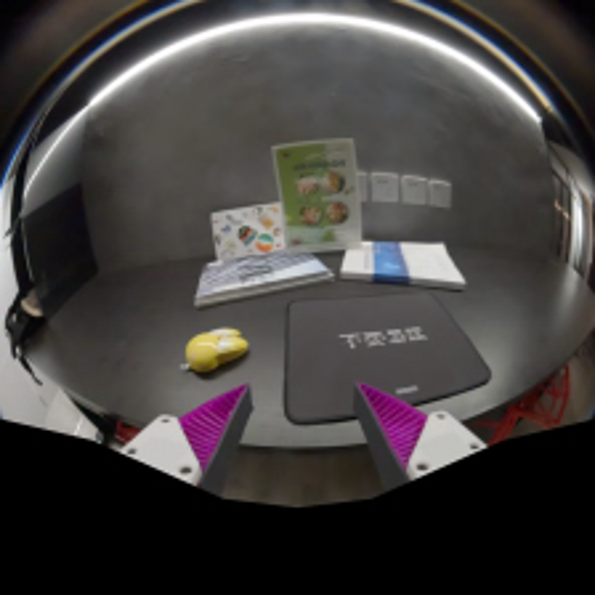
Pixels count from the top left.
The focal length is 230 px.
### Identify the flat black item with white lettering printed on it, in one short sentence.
It is a mouse pad.

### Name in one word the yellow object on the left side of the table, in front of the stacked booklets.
Mouse

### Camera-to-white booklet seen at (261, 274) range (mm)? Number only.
541

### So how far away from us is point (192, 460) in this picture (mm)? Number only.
64

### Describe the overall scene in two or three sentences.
A dark table stands against a grey wall, with printed booklets, upright cards, a computer mouse and a mouse pad on it. Two gripper fingers with purple ridged pads reach in from the bottom. A bright curved strip of light runs across the top of the view.

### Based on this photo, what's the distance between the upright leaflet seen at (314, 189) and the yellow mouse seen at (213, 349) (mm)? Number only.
474

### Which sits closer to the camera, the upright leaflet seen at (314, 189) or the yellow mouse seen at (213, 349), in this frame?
yellow mouse

